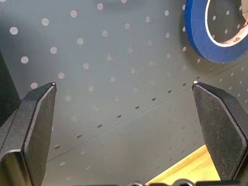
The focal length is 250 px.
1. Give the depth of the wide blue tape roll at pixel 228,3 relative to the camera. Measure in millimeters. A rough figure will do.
305 mm.
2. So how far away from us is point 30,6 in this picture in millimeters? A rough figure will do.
185 mm.
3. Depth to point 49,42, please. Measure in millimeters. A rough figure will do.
204 mm.
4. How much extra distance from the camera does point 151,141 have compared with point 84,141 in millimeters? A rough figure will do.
62 mm.
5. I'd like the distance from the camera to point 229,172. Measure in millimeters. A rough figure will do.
95 mm.
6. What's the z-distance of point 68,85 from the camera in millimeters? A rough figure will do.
229 mm.
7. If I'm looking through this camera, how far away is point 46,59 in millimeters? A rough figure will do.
208 mm.
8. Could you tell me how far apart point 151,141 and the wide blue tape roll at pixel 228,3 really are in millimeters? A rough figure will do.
202 mm.
